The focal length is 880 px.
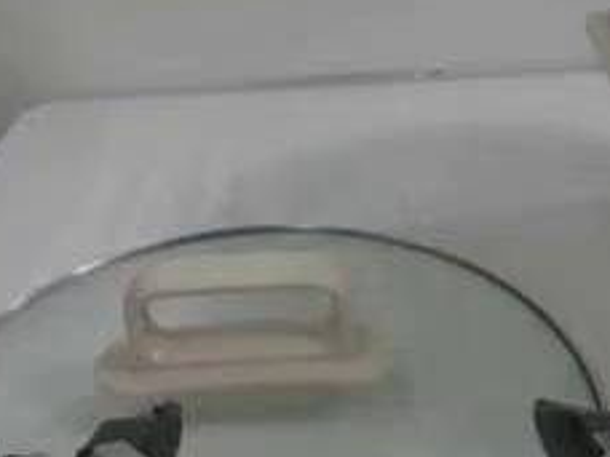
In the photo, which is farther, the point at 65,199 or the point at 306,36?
the point at 306,36

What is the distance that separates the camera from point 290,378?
1.098 ft

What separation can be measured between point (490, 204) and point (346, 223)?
85mm

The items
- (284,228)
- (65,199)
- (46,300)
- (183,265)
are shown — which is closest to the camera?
(183,265)

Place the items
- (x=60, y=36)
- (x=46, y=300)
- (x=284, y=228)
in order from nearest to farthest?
1. (x=46, y=300)
2. (x=284, y=228)
3. (x=60, y=36)

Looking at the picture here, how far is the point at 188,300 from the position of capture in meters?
0.362

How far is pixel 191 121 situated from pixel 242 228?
0.569 ft

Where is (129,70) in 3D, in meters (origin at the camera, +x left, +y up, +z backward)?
(0.135, 0.122, -0.681)

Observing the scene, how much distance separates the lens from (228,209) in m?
0.517

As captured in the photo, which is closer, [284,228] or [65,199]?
[284,228]

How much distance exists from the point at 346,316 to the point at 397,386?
0.053 meters

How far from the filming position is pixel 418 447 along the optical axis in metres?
0.336

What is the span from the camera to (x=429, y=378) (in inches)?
14.53

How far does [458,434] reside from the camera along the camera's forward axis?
34.1 cm

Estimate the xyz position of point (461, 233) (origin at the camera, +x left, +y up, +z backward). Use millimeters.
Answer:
(-85, -3, -476)

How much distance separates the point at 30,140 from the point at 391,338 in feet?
1.135

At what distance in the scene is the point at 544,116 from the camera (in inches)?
23.91

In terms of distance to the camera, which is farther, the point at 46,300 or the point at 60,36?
the point at 60,36

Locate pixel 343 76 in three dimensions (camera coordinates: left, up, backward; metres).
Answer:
(-0.030, 0.119, -0.684)

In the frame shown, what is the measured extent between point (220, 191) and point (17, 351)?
0.175 metres

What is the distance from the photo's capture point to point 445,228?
483mm

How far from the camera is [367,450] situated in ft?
1.104
